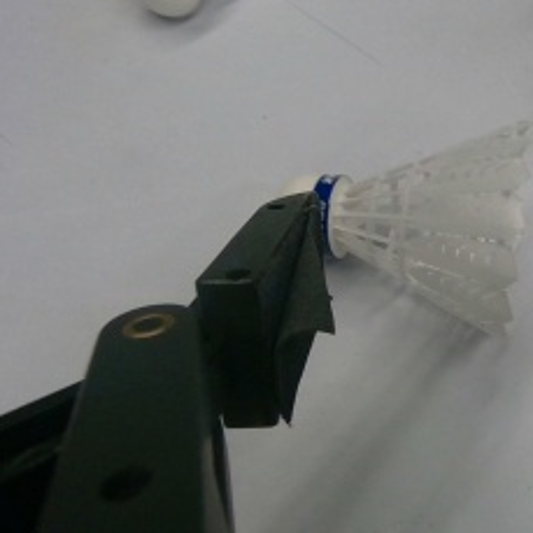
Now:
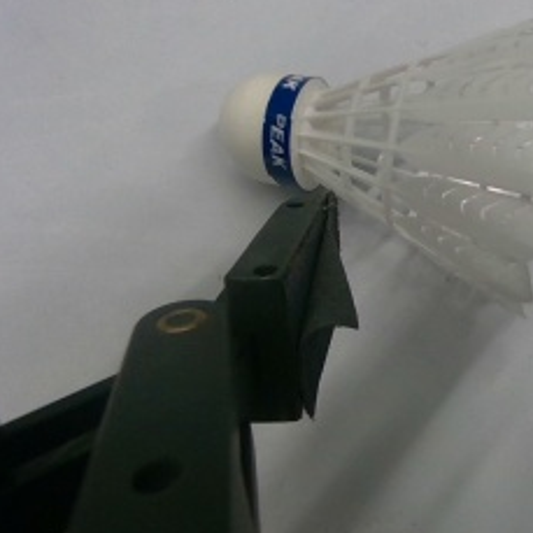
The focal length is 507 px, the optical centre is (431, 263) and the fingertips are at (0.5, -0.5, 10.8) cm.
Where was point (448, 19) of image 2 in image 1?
[437, 134]
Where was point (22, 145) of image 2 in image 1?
[117, 234]
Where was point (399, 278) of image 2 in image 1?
[408, 324]
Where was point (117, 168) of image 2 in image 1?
[188, 248]
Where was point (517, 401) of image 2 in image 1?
[508, 419]
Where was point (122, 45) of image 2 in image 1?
[195, 161]
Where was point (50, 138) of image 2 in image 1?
[139, 228]
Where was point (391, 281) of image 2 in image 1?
[402, 328]
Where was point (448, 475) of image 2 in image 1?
[452, 482]
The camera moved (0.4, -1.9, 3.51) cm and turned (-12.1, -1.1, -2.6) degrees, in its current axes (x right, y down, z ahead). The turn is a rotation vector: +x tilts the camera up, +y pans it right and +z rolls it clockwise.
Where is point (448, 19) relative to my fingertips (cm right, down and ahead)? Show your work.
Same point in image 1: (437, 134)
Lens distortion: small
Corrected for the turn = (437, 134) rotated by (12.1, 1.1, 2.6) degrees = (457, 12)
Parallax in x = 457 − 448 = 9 px, too small to triangulate
Depth by eye ≈ 15.2 cm
Right of the camera = (x − centre x) × depth ÷ focal length = (448 − 431) × 15.2 ÷ 507 = 0.5 cm
Down from the camera = (y − centre y) × depth ÷ focal length = (19 − 263) × 15.2 ÷ 507 = -7.3 cm
Offset = (right, down, depth) − fingertips = (0.5, -7.3, 15.2) − (0.5, -0.5, 10.8) = (0.0, -6.8, 4.4) cm
Between the fingers? no
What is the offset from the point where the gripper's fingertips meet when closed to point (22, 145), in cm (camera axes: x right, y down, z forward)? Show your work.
Same point in image 1: (117, 234)
Lens distortion: small
Corrected for the turn = (117, 234) rotated by (12.1, 1.1, 2.6) degrees = (123, 110)
Parallax in x = 123 − 22 = 101 px
Pixels from centre = 123 − 431 = -308 px
Depth = (focal length × move right − pixels from centre × move ahead) ÷ parallax = (507 × 0.4 − (-308) × 3.51) ÷ 101 = (202.8 − (-1081.08)) ÷ 101 = 1283.88 ÷ 101 = 12.7 cm
Right of the camera ≈ -10.4 cm
Down from the camera ≈ -3.0 cm
Offset = (right, down, depth) − fingertips = (-10.4, -3.0, 12.7) − (0.5, -0.5, 10.8) = (-10.9, -2.5, 1.9) cm
Between the fingers? no
